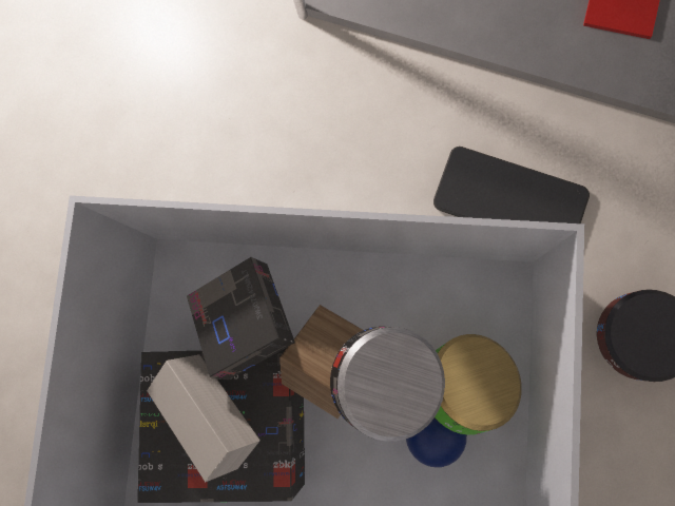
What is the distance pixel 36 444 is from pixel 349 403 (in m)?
0.238

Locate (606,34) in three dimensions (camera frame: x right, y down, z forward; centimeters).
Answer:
(27.7, -22.5, 64.1)

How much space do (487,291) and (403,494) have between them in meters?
0.214

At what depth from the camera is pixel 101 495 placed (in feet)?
1.925

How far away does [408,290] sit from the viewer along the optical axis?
2.088 feet

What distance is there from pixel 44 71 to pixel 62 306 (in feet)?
1.147

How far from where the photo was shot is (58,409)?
0.506 metres

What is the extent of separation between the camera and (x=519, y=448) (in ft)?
1.973

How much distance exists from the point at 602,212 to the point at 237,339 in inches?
15.07

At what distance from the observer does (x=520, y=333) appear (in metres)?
0.618

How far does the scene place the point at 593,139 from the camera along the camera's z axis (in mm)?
642

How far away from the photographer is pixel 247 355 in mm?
506

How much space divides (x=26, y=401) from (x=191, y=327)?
0.617ft

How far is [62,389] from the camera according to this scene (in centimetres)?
51.0

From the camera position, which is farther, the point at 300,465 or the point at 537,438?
the point at 300,465

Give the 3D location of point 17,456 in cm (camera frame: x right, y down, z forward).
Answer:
(-32.7, 20.8, 65.8)

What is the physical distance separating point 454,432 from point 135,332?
0.324 m

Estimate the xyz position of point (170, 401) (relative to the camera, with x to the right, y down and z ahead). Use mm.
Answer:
(-137, 122, 526)

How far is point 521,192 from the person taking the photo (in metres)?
0.634
